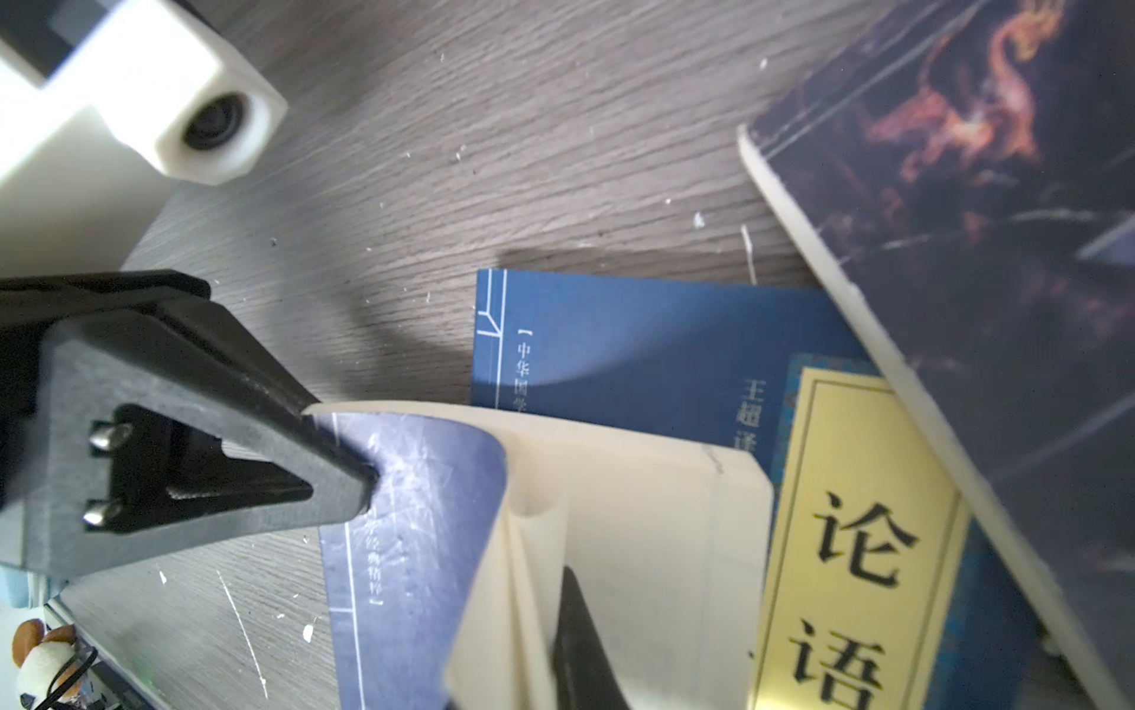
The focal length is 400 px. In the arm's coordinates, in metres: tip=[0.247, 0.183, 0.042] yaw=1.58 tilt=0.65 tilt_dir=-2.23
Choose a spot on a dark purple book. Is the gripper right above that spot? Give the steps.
Dark purple book: at (982, 216)
Where the gripper would land: (598, 532)
Error right in the image ≈ 0.073 m
Error up in the image ≈ 0.074 m
Image right, in the arm's axes = (cos(yaw), sin(yaw)) = (cos(1.58), sin(1.58)) = (-0.009, 1.000)
Image up, in the arm's axes = (-sin(yaw), cos(yaw)) = (-1.000, -0.009)
Move = error right · image right + error up · image up = 0.073 · (-0.009, 1.000) + 0.074 · (-1.000, -0.009) = (-0.075, 0.072) m
New position = tip + move = (0.247, 0.183) + (-0.075, 0.072) = (0.172, 0.255) m
Distance to move = √((-0.075)² + 0.072²) = 0.104 m
Lined up (within 0.02 m)? 0.104 ≥ 0.02, so no
